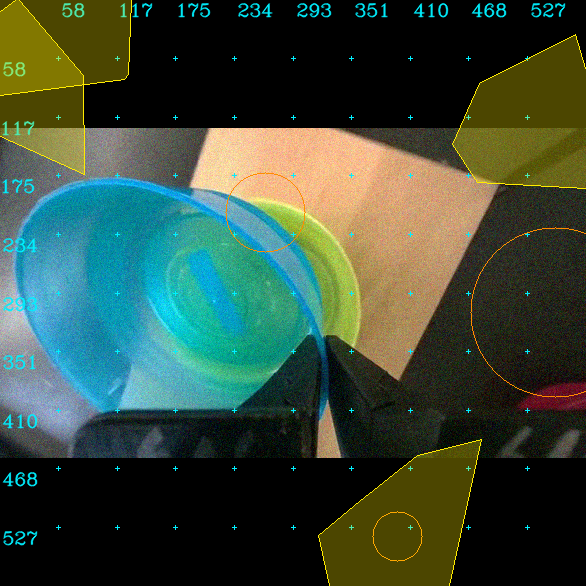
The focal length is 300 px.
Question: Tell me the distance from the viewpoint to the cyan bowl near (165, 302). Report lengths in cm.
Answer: Approximately 14.5 centimetres.

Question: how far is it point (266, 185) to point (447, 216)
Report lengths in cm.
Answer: It's about 12.4 centimetres.

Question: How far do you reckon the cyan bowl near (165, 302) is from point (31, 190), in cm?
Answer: Approximately 31.3 centimetres.

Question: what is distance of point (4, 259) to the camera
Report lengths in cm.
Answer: It's about 34.5 centimetres away.

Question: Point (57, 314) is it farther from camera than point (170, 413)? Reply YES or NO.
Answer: YES

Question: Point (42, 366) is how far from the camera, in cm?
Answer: I'd say 34.7 centimetres.

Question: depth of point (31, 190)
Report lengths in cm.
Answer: Its depth is about 32.4 centimetres.

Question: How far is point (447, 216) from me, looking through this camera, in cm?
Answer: I'd say 18.8 centimetres.

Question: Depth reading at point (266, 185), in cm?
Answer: That's 21.4 centimetres.

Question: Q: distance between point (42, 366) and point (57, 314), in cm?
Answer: I get 30.4 centimetres.

